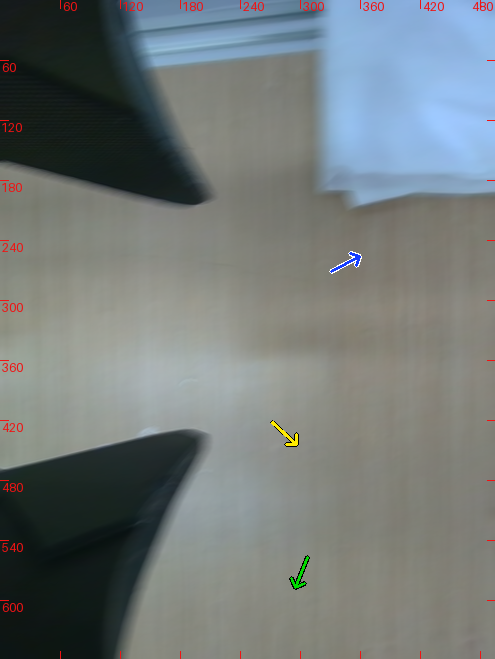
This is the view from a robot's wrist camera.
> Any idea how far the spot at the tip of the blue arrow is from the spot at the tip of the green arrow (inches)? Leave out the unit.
11.4
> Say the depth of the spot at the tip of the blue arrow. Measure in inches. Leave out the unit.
13.2
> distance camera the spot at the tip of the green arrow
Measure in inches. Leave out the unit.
13.6
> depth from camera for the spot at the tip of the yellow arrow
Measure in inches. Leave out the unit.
13.6
